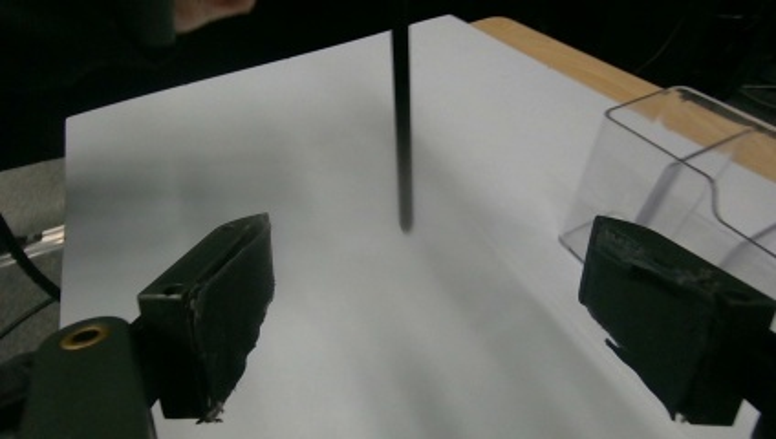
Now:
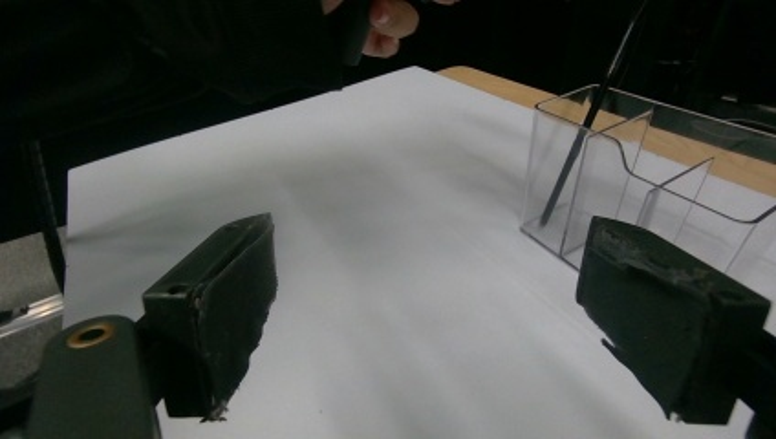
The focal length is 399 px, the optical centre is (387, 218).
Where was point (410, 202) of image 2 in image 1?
[437, 191]
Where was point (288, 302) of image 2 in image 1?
[298, 305]
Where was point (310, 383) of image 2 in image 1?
[318, 406]
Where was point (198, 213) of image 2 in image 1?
[204, 183]
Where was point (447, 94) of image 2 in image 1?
[484, 55]
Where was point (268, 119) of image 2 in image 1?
[283, 71]
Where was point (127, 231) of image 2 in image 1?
[127, 199]
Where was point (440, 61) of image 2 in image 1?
[473, 1]
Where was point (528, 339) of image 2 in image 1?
[558, 378]
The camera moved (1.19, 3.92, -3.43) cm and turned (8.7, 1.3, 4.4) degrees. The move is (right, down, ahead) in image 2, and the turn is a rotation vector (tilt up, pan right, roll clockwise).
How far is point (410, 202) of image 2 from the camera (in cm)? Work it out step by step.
In image 1: (437, 191)
Lens distortion: small
With the camera's turn undone = (437, 191) rotated by (-8.7, -1.3, -4.4) degrees = (428, 248)
Shift in y = 248 - 202 = 46 px
Pixels from centre = 248 - 218 = 30 px
Depth = (focal length · move down - pixels from centre · move ahead) / shift = (399 · 3.92 - 30 · (-3.43)) / 46 = (1564.08 - (-102.9)) / 46 = 1666.98 / 46 = 36.2 cm
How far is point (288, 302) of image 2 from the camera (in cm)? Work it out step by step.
In image 1: (298, 305)
Lens distortion: small
With the camera's turn undone = (298, 305) rotated by (-8.7, -1.3, -4.4) degrees = (294, 379)
Shift in y = 379 - 302 = 77 px
Pixels from centre = 379 - 218 = 161 px
Depth = (focal length · move down - pixels from centre · move ahead) / shift = (399 · 3.92 - 161 · (-3.43)) / 77 = (1564.08 - (-552.23)) / 77 = 2116.31 / 77 = 27.5 cm
